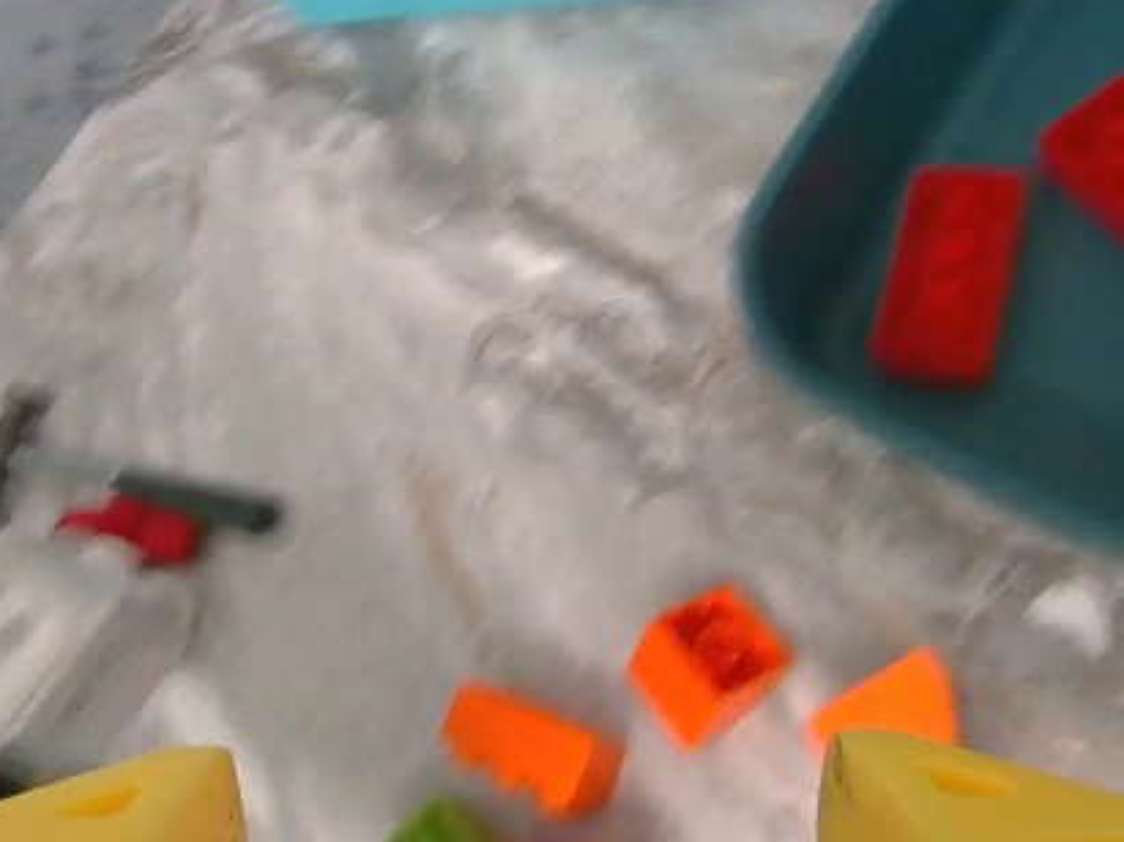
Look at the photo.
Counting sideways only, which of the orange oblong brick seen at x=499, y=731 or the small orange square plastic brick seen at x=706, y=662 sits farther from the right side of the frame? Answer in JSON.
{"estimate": "the orange oblong brick"}
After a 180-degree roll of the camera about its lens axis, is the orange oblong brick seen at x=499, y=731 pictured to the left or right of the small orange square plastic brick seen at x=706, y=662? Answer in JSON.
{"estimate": "right"}
